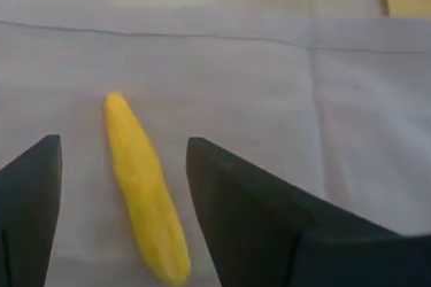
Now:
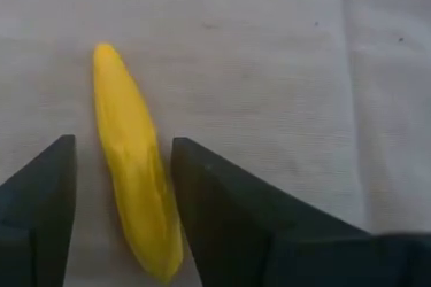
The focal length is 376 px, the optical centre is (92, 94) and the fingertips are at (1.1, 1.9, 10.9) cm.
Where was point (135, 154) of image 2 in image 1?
[145, 185]
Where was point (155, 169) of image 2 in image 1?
[164, 197]
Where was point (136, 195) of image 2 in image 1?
[148, 217]
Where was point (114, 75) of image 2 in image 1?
[123, 118]
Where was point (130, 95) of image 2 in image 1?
[139, 137]
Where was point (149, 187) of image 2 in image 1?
[161, 211]
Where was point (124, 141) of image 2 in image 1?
[135, 175]
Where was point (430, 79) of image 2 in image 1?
[382, 121]
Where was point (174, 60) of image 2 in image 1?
[173, 106]
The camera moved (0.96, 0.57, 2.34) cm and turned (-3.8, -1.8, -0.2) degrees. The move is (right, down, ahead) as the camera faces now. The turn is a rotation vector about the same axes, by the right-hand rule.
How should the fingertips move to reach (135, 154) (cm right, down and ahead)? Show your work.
In image 1: (145, 185)
Lens distortion: small
Corrected for the turn = (145, 185) rotated by (3.8, 1.8, 0.2) degrees = (156, 160)
Parallax in x = 156 - 135 = 21 px
Pixels from centre = 156 - 92 = 64 px
Depth = (focal length * move right - pixels from centre * move ahead) / parallax = (376 * 0.96 - 64 * 2.34) / 21 = (360.96 - 149.76) / 21 = 211.2 / 21 = 10.1 cm
Right of the camera = (x - centre x) * depth / focal length = (135 - 92) * 10.1 / 376 = 1.2 cm
Down from the camera = (y - centre y) * depth / focal length = (154 - 94) * 10.1 / 376 = 1.6 cm
From the fingertips = (right, down, depth) - fingertips = (1.2, 1.6, 10.1) - (1.1, 1.9, 10.9) = (0.1, -0.3, -0.8) cm
Between the fingers? yes
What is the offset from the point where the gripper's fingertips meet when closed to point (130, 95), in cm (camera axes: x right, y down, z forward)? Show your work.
In image 1: (139, 137)
Lens distortion: small
Corrected for the turn = (139, 137) rotated by (3.8, 1.8, 0.2) degrees = (151, 112)
Parallax in x = 151 - 130 = 21 px
Pixels from centre = 151 - 92 = 59 px
Depth = (focal length * move right - pixels from centre * move ahead) / parallax = (376 * 0.96 - 59 * 2.34) / 21 = (360.96 - 138.06) / 21 = 222.9 / 21 = 10.6 cm
Right of the camera = (x - centre x) * depth / focal length = (130 - 92) * 10.6 / 376 = 1.1 cm
Down from the camera = (y - centre y) * depth / focal length = (95 - 94) * 10.6 / 376 = 0.0 cm
From the fingertips = (right, down, depth) - fingertips = (1.1, 0.0, 10.6) - (1.1, 1.9, 10.9) = (0.0, -1.9, -0.3) cm
Between the fingers? no
